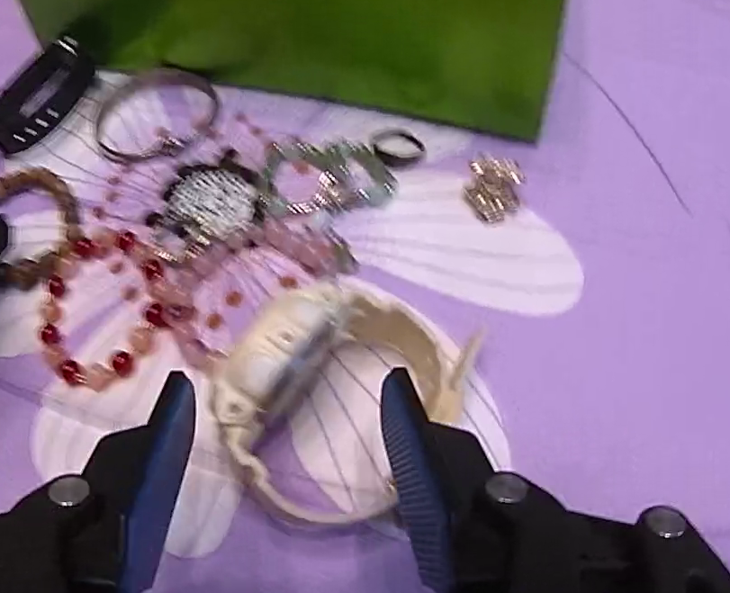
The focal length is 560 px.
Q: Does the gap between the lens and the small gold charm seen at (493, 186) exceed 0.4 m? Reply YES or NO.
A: NO
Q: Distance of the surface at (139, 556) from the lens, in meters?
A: 0.073 m
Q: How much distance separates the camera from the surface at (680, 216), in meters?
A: 0.198 m
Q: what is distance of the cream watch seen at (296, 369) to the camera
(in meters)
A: 0.133 m
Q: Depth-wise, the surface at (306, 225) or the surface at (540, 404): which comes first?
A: the surface at (540, 404)
